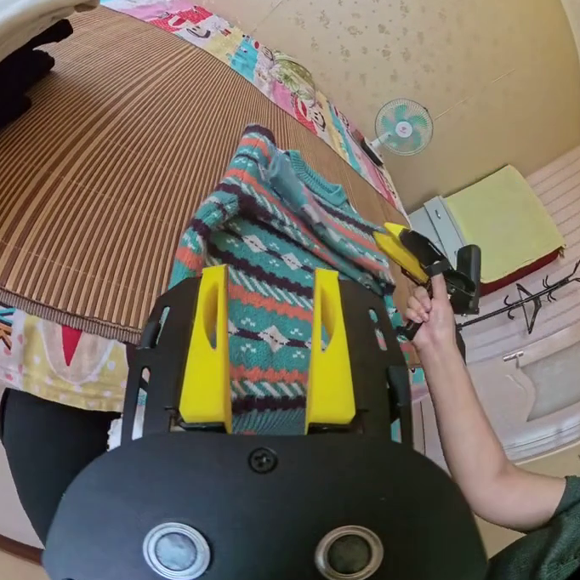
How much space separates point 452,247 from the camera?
2.129 meters

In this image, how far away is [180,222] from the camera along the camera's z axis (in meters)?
0.313

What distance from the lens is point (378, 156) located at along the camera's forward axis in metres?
1.588

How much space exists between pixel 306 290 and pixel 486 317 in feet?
8.894

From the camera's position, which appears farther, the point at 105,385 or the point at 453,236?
the point at 453,236

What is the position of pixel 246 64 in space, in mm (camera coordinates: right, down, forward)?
(-183, -1025, 774)

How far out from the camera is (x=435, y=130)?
164.8 cm

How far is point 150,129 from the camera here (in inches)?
12.61

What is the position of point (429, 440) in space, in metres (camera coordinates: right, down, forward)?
(1.651, 1.789, 2.252)

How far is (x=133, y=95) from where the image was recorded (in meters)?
0.307

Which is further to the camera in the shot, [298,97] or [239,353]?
[298,97]

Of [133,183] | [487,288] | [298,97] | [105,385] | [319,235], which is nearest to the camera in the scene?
[105,385]

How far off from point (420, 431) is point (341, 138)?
304.2 cm

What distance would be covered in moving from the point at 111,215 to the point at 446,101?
2428mm

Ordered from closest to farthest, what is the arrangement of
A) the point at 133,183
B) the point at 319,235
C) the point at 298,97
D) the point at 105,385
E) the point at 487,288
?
the point at 105,385
the point at 133,183
the point at 319,235
the point at 298,97
the point at 487,288

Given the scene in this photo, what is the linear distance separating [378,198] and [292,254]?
981 millimetres

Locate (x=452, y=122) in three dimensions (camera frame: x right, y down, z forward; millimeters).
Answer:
(1511, -1462, 1542)

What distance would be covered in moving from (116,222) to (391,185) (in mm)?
1852

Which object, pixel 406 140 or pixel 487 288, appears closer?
pixel 406 140

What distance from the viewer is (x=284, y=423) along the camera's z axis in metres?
0.328

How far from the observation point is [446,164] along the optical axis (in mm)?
1978

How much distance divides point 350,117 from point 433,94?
761 millimetres

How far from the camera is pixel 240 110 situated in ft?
1.858
